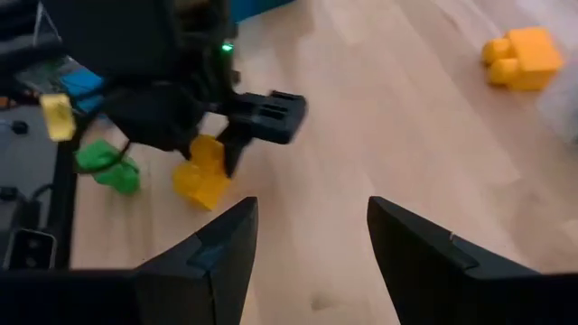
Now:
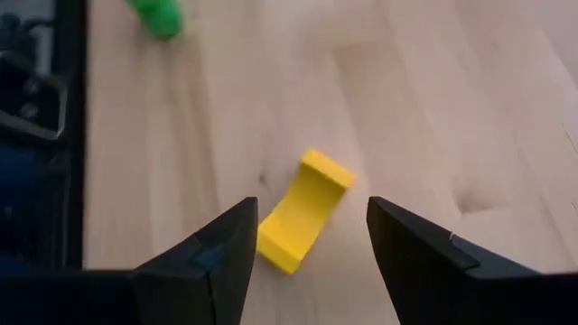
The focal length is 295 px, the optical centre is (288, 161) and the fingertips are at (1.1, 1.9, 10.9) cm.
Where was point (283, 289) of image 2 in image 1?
out of view
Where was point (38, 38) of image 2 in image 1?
[42, 202]
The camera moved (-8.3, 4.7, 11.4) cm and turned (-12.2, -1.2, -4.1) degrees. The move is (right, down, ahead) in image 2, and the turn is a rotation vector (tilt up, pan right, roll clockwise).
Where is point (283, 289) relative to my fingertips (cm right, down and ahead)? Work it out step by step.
In image 1: out of view, so can't triangulate
Estimated depth ~ 16.8 cm
Right of the camera = (x - centre x) * depth / focal length = (283 - 288) * 16.8 / 295 = -0.3 cm
Down from the camera = (y - centre y) * depth / focal length = (289 - 161) * 16.8 / 295 = 7.3 cm
From the fingertips = (right, down, depth) - fingertips = (-0.3, 7.3, 16.8) - (1.1, 1.9, 10.9) = (-1.4, 5.4, 5.9) cm
Would closing now pinch that exact spot? no
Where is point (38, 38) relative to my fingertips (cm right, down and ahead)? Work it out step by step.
In image 1: (42, 202)
Lens distortion: small
Without the rotation = (42, 202) rotated by (12.2, 1.2, 4.1) degrees = (52, 122)
Parallax in y = 122 - 38 = 84 px
Pixels from centre = 122 - 161 = -39 px
Depth = (focal length * move down - pixels from centre * move ahead) / parallax = (295 * 4.7 - (-39) * 11.4) / 84 = (1386.5 - (-444.6)) / 84 = 1831.1 / 84 = 21.8 cm
Right of the camera ~ -18.7 cm
Down from the camera ~ -9.3 cm
From the fingertips = (right, down, depth) - fingertips = (-18.7, -9.3, 21.8) - (1.1, 1.9, 10.9) = (-19.8, -11.2, 10.9) cm
Would closing now pinch that exact spot? no
